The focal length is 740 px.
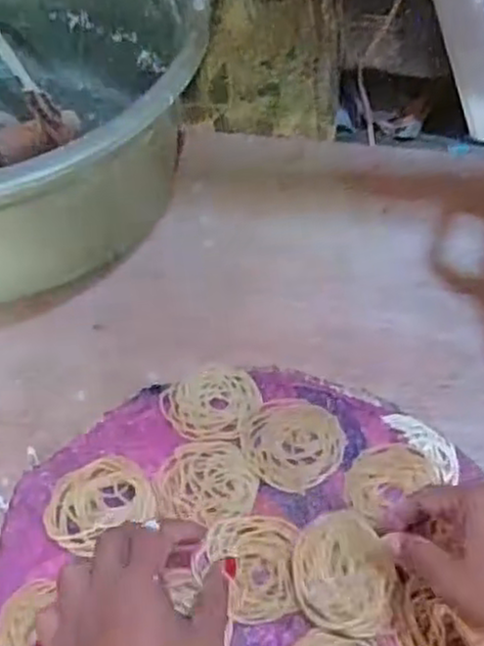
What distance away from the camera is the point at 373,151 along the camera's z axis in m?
0.764

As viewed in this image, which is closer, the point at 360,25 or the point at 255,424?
the point at 255,424

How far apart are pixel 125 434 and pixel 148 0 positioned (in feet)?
1.354

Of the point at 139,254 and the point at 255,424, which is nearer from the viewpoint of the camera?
the point at 255,424

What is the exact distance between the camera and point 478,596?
38.1 centimetres

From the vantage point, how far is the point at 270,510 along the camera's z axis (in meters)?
0.501

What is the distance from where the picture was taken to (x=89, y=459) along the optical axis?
523 millimetres

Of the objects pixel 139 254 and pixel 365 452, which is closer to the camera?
pixel 365 452

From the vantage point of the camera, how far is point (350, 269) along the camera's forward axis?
653 mm

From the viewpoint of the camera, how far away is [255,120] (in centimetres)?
84.1

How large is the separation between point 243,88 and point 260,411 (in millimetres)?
421

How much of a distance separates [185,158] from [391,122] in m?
0.266

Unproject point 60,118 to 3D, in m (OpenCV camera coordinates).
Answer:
(-0.176, -0.197, 0.718)

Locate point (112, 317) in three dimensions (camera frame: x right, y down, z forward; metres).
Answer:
(-0.108, -0.005, 0.621)

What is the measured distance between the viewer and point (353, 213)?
701mm

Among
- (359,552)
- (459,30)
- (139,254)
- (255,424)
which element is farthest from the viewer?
(459,30)

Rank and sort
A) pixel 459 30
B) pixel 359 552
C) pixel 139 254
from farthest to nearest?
pixel 459 30 > pixel 139 254 > pixel 359 552

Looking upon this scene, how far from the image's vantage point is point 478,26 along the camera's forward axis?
74.0 centimetres

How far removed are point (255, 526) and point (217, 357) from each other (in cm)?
14.7

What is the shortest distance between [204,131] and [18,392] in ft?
1.289

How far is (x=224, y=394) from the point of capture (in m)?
0.560

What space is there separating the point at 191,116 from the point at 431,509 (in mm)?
553

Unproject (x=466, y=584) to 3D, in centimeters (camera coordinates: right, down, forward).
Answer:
(11.8, 13.7, 38.7)
